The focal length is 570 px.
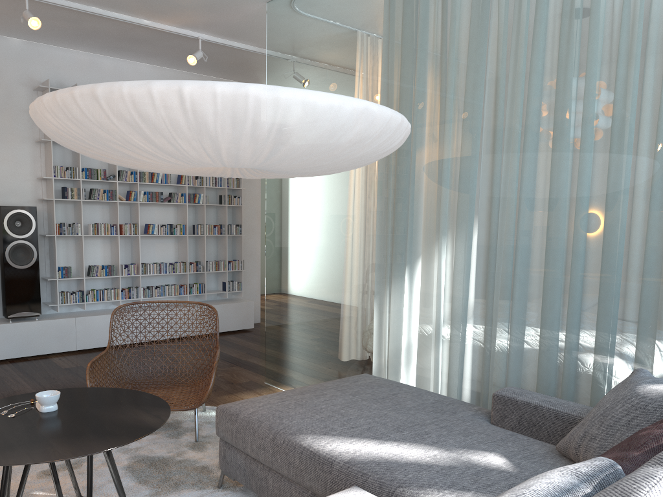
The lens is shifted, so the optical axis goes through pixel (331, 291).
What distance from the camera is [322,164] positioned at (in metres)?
2.15

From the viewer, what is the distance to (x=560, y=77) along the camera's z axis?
2466 millimetres

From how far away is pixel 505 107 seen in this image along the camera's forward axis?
2.68 meters

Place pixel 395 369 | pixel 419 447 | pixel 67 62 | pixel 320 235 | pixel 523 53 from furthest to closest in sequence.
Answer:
1. pixel 67 62
2. pixel 320 235
3. pixel 395 369
4. pixel 523 53
5. pixel 419 447

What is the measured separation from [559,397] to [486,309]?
1.76 feet

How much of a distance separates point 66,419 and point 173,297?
409 centimetres

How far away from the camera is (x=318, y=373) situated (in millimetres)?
3904

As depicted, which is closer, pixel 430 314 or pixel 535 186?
pixel 535 186

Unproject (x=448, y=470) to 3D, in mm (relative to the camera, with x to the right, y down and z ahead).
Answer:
(388, 595, 1899)

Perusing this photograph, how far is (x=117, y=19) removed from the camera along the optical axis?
4.39 m

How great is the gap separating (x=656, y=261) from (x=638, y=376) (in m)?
0.52

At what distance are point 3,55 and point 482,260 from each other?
181 inches

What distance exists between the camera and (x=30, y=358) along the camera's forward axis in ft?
16.5

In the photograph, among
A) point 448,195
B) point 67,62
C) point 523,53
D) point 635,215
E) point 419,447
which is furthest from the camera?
point 67,62

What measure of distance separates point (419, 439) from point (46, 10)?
167 inches

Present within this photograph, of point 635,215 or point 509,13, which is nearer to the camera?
point 635,215

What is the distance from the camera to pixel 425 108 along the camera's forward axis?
3041mm

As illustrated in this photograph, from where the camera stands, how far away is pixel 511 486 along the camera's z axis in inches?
70.5

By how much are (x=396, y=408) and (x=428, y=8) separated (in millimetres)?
2053

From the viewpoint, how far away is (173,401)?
131 inches

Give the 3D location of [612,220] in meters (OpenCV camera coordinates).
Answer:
(1.15, -0.29, 2.34)

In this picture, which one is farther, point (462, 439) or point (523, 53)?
point (523, 53)

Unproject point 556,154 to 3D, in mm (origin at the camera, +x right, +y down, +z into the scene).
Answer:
(984, -600, 2503)
